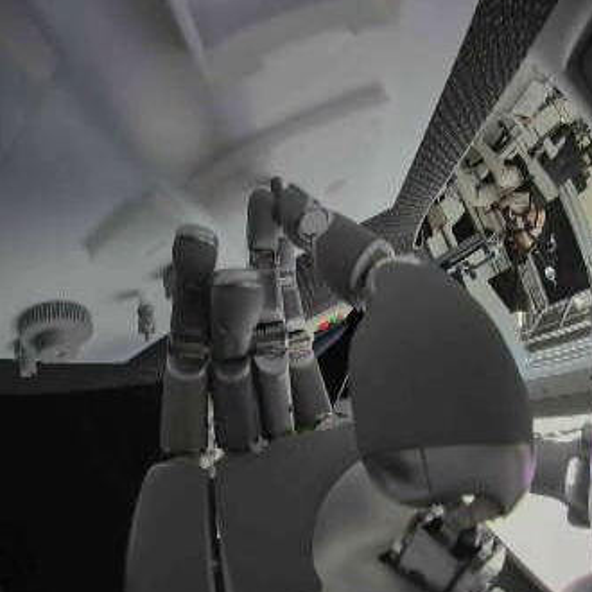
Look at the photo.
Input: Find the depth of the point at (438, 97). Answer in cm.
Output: 12.3 centimeters
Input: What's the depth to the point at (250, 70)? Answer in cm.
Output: 7.9 centimeters
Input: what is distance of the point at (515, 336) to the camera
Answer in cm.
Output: 233.4 centimeters
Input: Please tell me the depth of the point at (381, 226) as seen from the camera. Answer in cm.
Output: 31.0 centimeters
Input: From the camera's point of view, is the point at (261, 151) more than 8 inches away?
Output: nope
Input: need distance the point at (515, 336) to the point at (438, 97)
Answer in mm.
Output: 3627 millimeters
